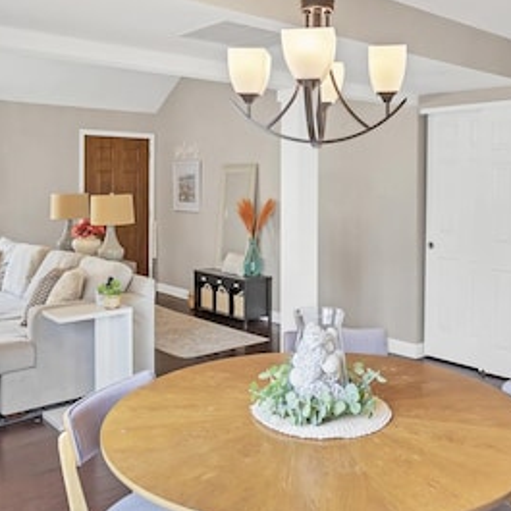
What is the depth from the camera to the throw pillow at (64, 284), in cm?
432.8
